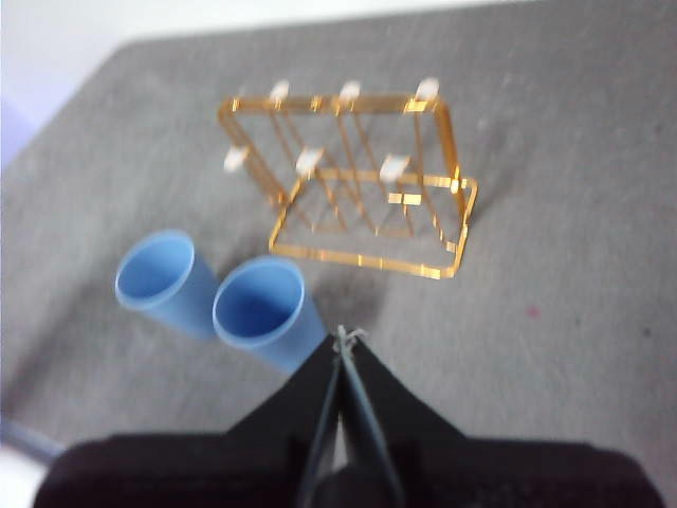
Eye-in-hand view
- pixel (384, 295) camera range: 48.9 cm
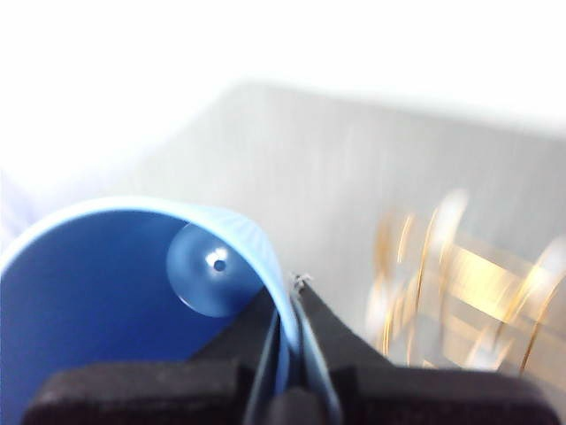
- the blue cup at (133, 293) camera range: 16.5 cm
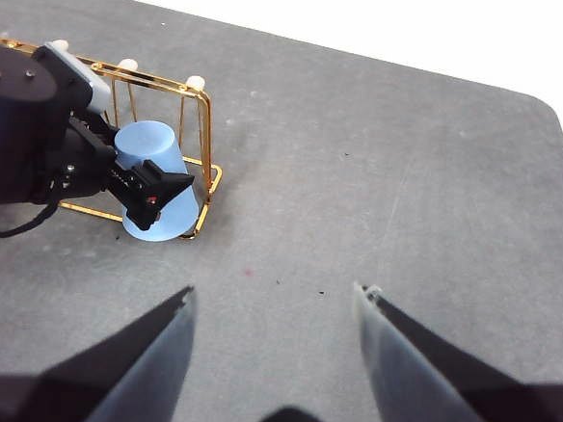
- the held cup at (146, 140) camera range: 36.8 cm
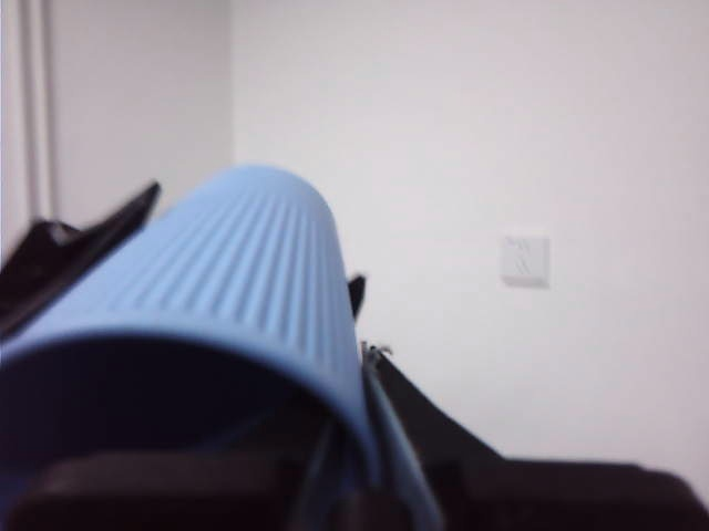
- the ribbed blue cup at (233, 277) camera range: 9.7 cm
